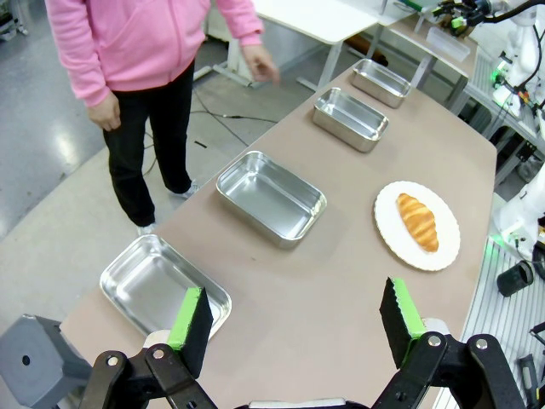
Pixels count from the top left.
1. I need to know: is the point at (241, 114) over 80 cm from the camera?
[1] No
[2] Yes
2
2. I need to know: is the point at (298, 328) over 20 cm from the camera?
[1] Yes
[2] No
1
3. I need to know: is the point at (177, 234) over 40 cm from the camera?
[1] No
[2] Yes
2
4. I need to know: is the point at (463, 309) over 23 cm from the camera?
[1] No
[2] Yes
2
5. I need to know: is the point at (234, 328) over 31 cm from the camera?
[1] Yes
[2] No
1
6. I need to know: is the point at (355, 125) over 40 cm from the camera?
[1] No
[2] Yes
2
7. How far is the point at (513, 365) from me, looking through this camera?
[1] 123.7 cm
[2] 61.7 cm
2
